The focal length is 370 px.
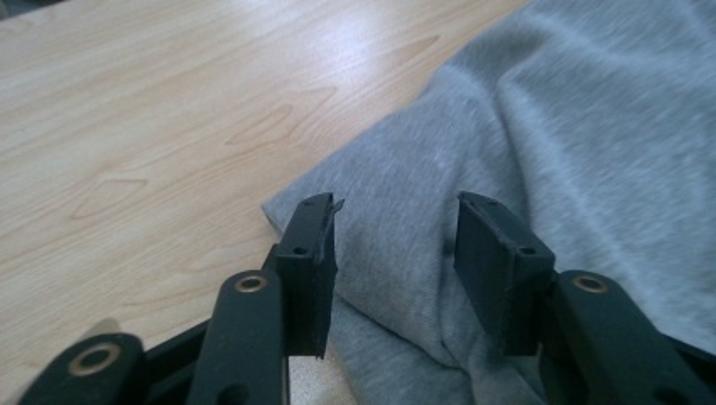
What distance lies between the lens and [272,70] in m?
0.199

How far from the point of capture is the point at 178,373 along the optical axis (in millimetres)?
64

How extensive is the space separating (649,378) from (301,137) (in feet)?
0.488

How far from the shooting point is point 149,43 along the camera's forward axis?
0.217 metres

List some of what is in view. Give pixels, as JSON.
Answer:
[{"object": "grey cloth", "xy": [574, 127]}]

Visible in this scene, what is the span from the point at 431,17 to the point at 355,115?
9.6 cm

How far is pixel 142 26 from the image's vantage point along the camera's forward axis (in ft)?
0.744

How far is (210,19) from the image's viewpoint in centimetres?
22.9

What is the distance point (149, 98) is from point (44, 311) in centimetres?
11.0

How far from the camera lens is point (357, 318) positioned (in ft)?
0.328

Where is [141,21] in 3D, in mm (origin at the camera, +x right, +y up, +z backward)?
(-138, 115, -230)

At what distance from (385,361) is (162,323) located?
80 mm

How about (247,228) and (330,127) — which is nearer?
(247,228)

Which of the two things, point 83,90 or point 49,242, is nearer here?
point 49,242

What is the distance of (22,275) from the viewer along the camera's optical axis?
0.445 feet

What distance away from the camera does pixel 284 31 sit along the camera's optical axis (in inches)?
8.61

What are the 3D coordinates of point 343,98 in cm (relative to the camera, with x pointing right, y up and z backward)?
(-0.8, 5.2, -18.4)
